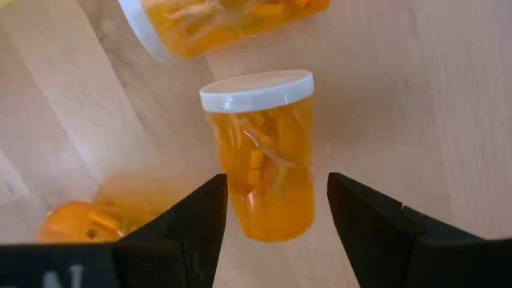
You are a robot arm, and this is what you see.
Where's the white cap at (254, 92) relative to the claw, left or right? It's left for the white cap at (254, 92).
